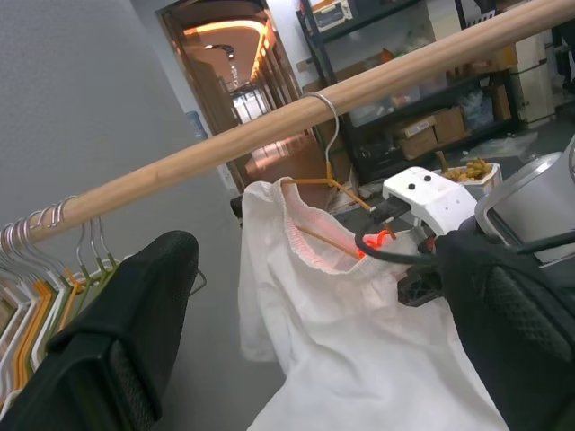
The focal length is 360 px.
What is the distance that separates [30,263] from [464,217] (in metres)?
0.37

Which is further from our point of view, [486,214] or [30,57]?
[30,57]

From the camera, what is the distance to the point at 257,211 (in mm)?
396

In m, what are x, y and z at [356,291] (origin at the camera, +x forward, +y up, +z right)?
(0.343, -0.071, 0.067)

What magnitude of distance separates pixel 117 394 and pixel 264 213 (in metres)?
0.33

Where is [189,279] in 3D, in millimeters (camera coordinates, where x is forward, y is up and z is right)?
(94, -16, -26)

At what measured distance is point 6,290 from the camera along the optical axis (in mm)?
319

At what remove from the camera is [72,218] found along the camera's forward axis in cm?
28.9

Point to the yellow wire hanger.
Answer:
(335, 183)

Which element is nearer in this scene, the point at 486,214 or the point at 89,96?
the point at 486,214

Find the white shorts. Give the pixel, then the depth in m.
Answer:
(359, 342), 0.344 m

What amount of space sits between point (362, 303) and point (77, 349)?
0.31 metres

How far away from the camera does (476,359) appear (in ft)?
0.27

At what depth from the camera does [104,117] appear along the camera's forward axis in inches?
24.69

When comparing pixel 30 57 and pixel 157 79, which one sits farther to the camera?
pixel 157 79

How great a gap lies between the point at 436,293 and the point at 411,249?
1.62 inches

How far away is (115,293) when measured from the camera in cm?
6.9

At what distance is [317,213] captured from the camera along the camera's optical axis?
39.8cm

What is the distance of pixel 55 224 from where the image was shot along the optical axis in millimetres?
289
